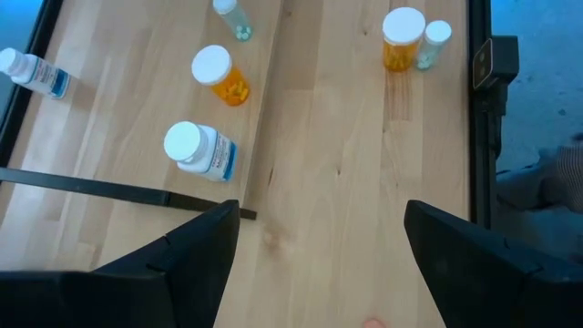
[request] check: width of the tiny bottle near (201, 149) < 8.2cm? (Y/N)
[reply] Y
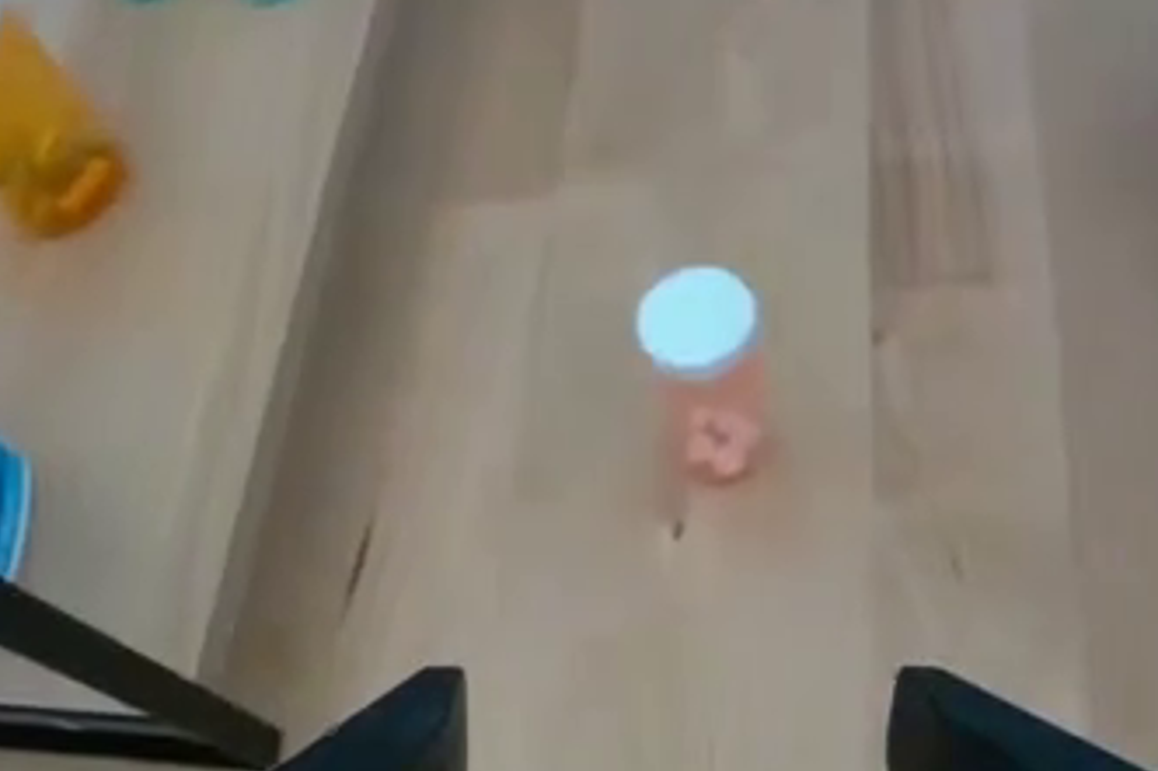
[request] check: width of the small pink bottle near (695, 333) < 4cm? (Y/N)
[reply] Y
